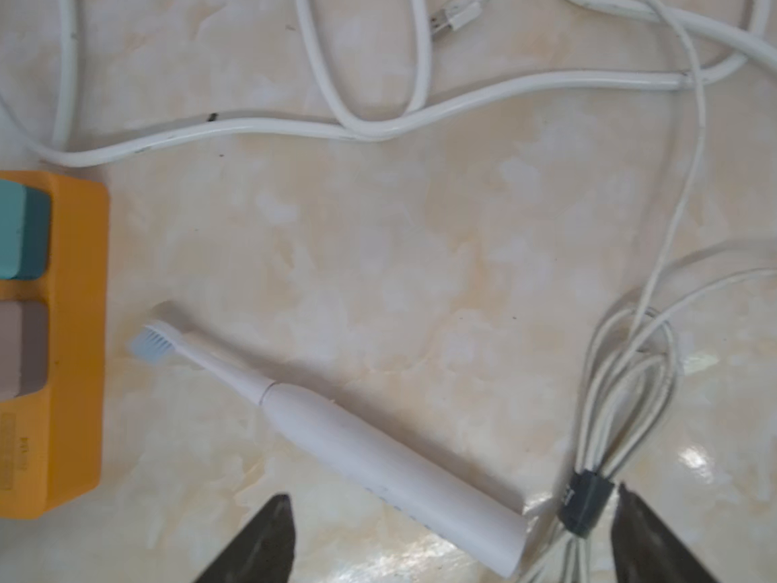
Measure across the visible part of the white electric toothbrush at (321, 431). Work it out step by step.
True size ≈ 20.6 cm
Opposite edges: (145, 325), (522, 552)
Apparent size = sqrt((522 - 145)^2 + (552 - 325)^2) = 440 px
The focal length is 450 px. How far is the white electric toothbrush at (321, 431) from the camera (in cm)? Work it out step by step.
Depth = focal length * true size / apparent size = 450 * 20.6 / 440 = 21.1 cm
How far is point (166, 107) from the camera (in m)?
0.24
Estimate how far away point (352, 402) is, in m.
0.23
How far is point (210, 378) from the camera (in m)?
0.24
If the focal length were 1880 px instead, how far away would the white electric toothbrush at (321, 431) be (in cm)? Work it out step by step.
Depth = focal length * true size / apparent size = 1880 * 20.6 / 440 = 88.0 cm
